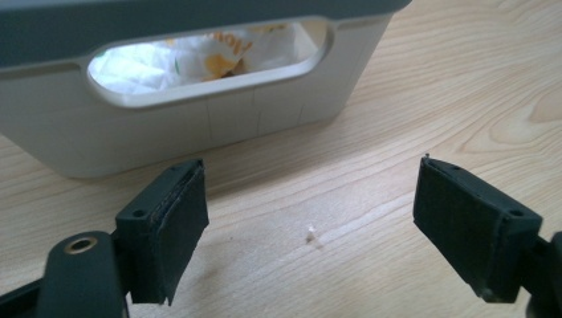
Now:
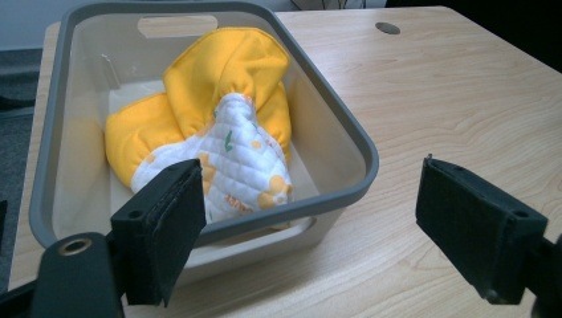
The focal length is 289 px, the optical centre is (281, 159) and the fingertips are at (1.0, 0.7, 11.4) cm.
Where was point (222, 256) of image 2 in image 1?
[192, 94]
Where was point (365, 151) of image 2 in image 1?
out of view
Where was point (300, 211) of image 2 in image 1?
[309, 8]
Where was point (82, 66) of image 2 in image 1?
out of view
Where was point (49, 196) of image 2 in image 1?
out of view
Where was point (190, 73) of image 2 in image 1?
out of view
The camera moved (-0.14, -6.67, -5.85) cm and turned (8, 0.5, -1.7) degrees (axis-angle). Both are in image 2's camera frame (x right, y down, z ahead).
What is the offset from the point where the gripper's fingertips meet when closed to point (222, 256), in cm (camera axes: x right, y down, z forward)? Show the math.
Match in image 1: (192, 94)
Lens distortion: small
Corrected for the turn = (192, 94) rotated by (-8, -0.5, 1.7) degrees = (193, 133)
Parallax in y = 133 - 256 = -123 px
Pixels from centre = 133 - 159 = -26 px
Depth = (focal length * move down - pixels from centre * move ahead) / parallax = (289 * (-6.67) - (-26) * (-5.85)) / (-123) = (-1927.63 - 152.1) / (-123) = -2079.73 / (-123) = 16.9 cm
Right of the camera = (x - centre x) * depth / focal length = (222 - 281) * 16.9 / 289 = -3.5 cm
Down from the camera = (y - centre y) * depth / focal length = (256 - 159) * 16.9 / 289 = 5.7 cm
From the fingertips = (right, down, depth) - fingertips = (-3.5, 5.7, 16.9) - (1.0, 0.7, 11.4) = (-4.5, 5.0, 5.5) cm
Would closing now pinch that exact spot? no
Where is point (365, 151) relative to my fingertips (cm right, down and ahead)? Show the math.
Match in image 1: out of view, so can't triangulate
Estimated depth ≈ 19.6 cm
Right of the camera = (x - centre x) * depth / focal length = (365 - 281) * 19.6 / 289 = 5.7 cm
Down from the camera = (y - centre y) * depth / focal length = (151 - 159) * 19.6 / 289 = -0.5 cm
From the fingertips = (right, down, depth) - fingertips = (5.7, -0.5, 19.6) - (1.0, 0.7, 11.4) = (4.7, -1.2, 8.2) cm
Would closing now pinch that exact spot? no
